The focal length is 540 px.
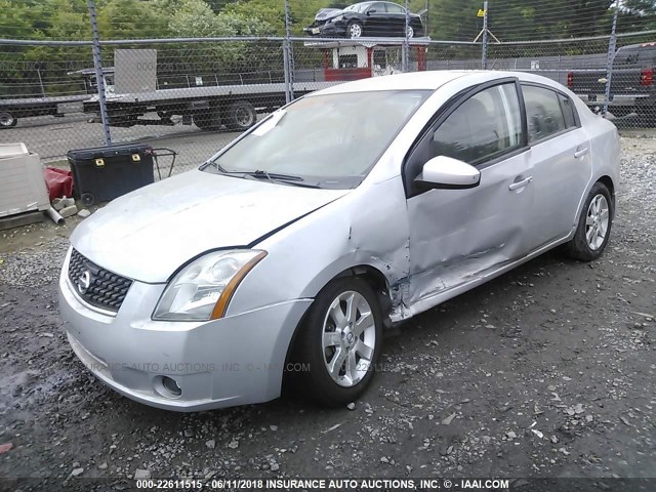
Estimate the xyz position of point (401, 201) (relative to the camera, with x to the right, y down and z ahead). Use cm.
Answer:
(39, -24, 290)

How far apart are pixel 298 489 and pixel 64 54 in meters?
11.3

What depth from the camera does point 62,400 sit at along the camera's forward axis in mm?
2906

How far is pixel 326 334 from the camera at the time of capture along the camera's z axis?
102 inches

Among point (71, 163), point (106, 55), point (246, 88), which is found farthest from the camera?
point (246, 88)

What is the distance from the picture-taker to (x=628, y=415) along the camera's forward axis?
262 cm

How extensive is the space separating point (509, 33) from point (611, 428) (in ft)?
68.3

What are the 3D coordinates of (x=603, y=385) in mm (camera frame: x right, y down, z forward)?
(1454, 739, 2863)

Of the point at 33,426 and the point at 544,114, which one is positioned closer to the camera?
the point at 33,426

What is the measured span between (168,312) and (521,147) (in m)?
2.63

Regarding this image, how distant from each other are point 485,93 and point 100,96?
4.98 metres

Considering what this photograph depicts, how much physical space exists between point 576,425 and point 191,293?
1.89m

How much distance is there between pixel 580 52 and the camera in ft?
57.3

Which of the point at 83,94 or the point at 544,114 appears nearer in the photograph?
the point at 544,114

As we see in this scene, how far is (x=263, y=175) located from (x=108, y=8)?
32.5 ft

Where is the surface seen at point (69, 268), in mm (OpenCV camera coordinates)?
(-1387, 118, 2906)

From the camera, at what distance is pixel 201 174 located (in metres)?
3.54

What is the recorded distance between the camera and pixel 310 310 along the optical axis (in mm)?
2494

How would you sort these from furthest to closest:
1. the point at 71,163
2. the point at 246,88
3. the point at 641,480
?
the point at 246,88
the point at 71,163
the point at 641,480

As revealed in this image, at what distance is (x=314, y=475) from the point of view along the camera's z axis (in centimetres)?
231

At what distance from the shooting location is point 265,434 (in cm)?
257

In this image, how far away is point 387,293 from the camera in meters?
2.95
